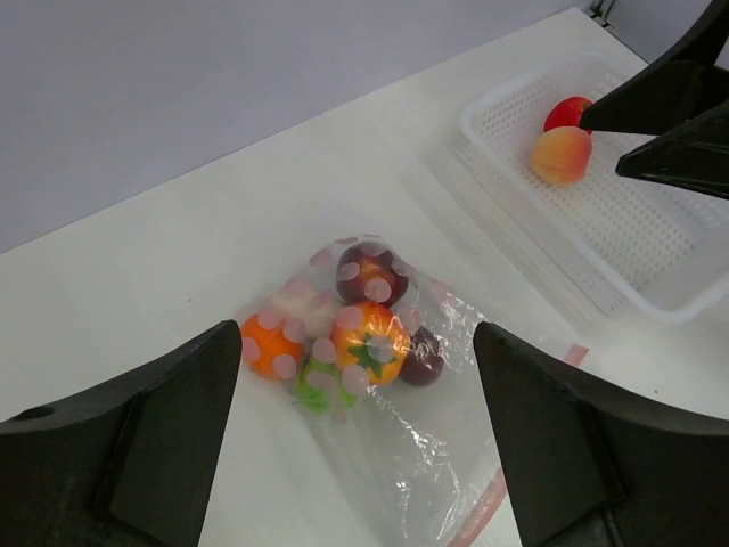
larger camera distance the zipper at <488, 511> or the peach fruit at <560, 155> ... The peach fruit
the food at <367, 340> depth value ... 44.0 centimetres
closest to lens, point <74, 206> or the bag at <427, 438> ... The bag at <427, 438>
